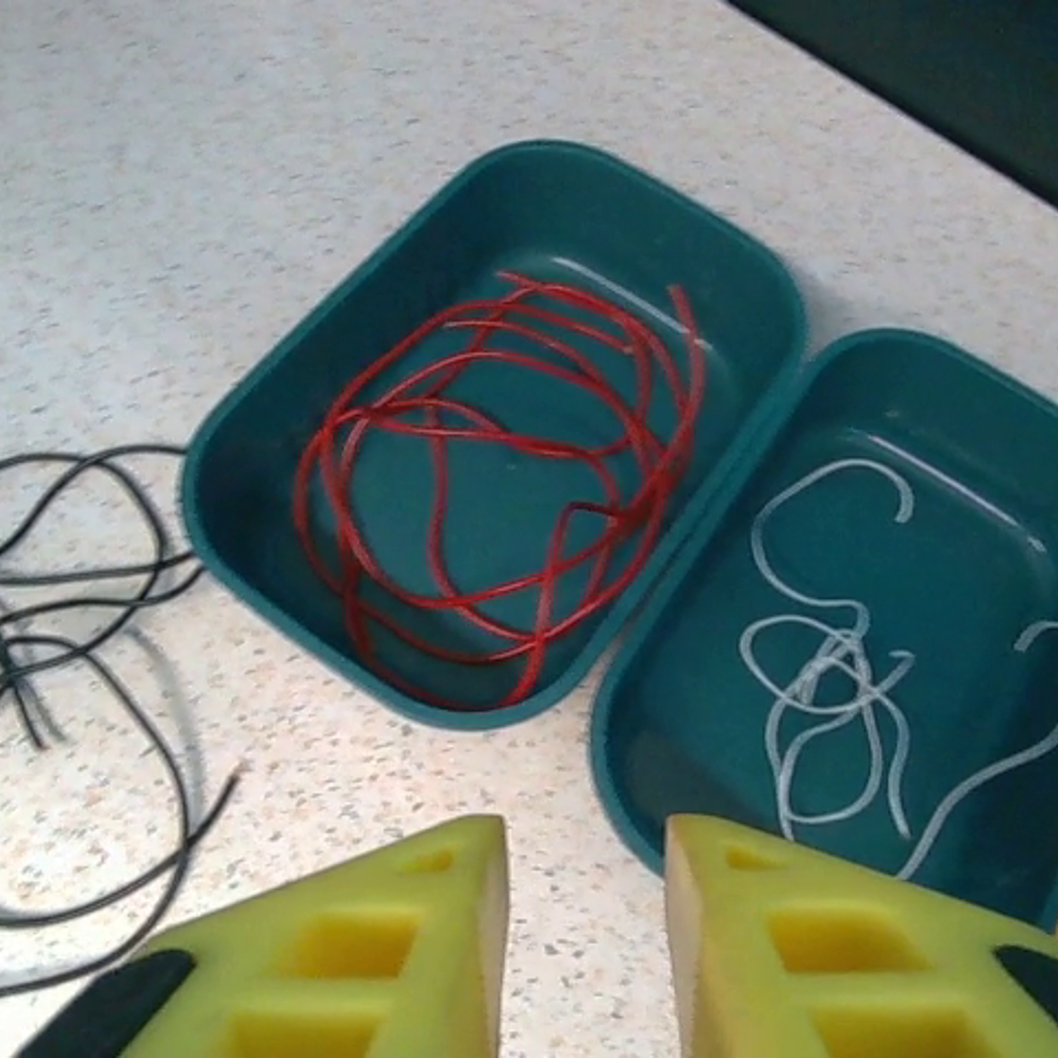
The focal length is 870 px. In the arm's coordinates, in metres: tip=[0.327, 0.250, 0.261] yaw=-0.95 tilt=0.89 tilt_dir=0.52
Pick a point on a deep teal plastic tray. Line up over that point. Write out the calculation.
Deep teal plastic tray: pixel (970, 527)
Spot straight below the gripper: (500, 909)
Offset right in the image ≈ 0.209 m
Offset up in the image ≈ 0.159 m
Image right, in the arm's axes = (cos(yaw), sin(yaw)) = (cos(-0.95), sin(-0.95)) = (0.582, -0.813)
Image up, in the arm's axes = (-sin(yaw), cos(yaw)) = (0.813, 0.582)
Move = offset right × image right + offset up × image up = 0.209 × (0.582, -0.813) + 0.159 × (0.813, 0.582) = (0.251, -0.077) m
Target = tip + move = (0.327, 0.250) + (0.251, -0.077) = (0.578, 0.173) m
Length of the move = √(0.251² + (-0.077)²) = 0.263 m
Lined up already (within 0.02 m)? 0.263 ≥ 0.02, so no
